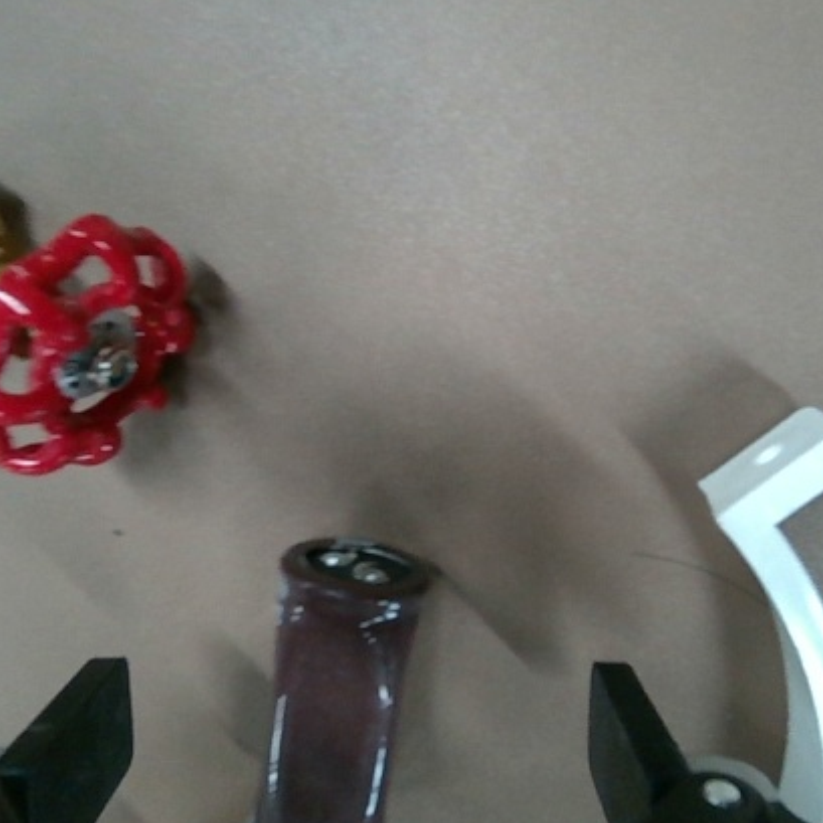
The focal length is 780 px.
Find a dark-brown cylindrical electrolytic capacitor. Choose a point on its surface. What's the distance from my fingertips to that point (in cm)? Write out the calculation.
Where the fingertips would meet: pixel (360, 703), depth ≈ 16.4 cm
Dark-brown cylindrical electrolytic capacitor: pixel (351, 592), depth ≈ 14.4 cm
Ahead = object depth - fingertip depth = 14.4 - 16.4 = -2.0 cm
Right of the fingertips ≈ 0.0 cm
Down from the fingertips ≈ -2.8 cm
Straight-line distance = √(ahead² + right² + down²) = √((-2.0)² + 0.0² + (-2.8)²) = 3.4 cm
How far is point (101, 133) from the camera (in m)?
0.168
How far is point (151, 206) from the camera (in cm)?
16.8
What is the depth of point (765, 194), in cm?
14.6
